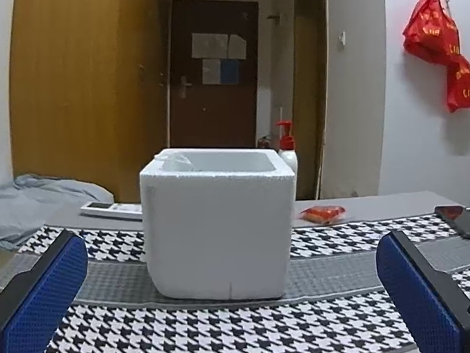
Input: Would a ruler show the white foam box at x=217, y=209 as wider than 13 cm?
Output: Yes
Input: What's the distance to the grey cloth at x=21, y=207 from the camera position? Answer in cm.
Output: About 125.3 cm from the camera.
